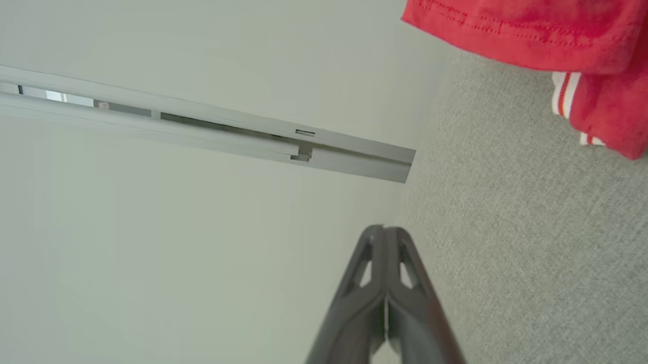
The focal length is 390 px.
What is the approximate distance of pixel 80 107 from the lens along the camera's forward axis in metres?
0.500

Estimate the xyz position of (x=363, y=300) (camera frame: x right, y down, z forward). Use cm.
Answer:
(0.8, 2.4, 7.8)

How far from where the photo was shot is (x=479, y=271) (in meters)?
0.234

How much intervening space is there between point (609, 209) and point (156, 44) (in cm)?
47.7

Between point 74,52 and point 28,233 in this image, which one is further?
point 28,233

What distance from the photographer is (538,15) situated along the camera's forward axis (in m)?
0.150

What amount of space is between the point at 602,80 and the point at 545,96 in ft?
0.191

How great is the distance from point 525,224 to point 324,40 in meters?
0.376

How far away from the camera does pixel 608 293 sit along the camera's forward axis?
142 mm

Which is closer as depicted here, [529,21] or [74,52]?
[529,21]

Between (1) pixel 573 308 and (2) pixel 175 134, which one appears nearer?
(1) pixel 573 308

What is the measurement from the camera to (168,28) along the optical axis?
1.543 ft

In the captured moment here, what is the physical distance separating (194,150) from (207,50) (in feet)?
0.425

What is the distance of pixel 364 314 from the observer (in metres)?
0.075

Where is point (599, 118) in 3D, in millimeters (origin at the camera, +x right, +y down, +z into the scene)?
(107, -25, 143)

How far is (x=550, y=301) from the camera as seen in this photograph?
0.565 feet

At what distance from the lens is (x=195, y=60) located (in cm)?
48.9

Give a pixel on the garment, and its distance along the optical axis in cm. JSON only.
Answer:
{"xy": [579, 9], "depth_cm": 13.2}
